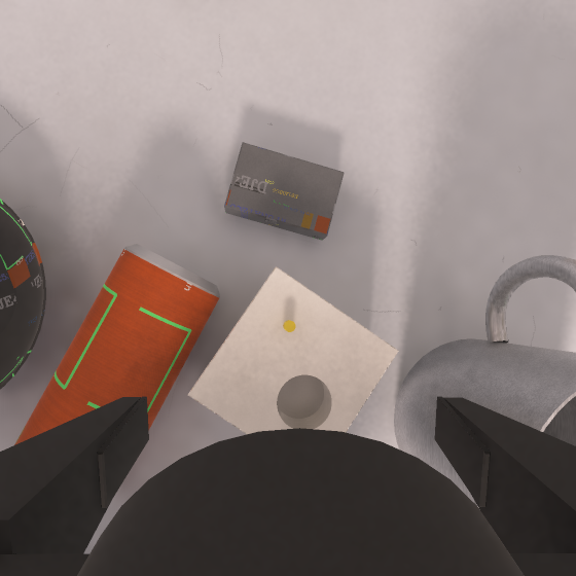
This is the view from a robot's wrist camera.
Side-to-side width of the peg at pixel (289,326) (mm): 5
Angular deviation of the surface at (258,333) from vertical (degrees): 90
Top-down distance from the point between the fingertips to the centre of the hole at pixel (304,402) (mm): 18
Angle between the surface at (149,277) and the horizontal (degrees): 8
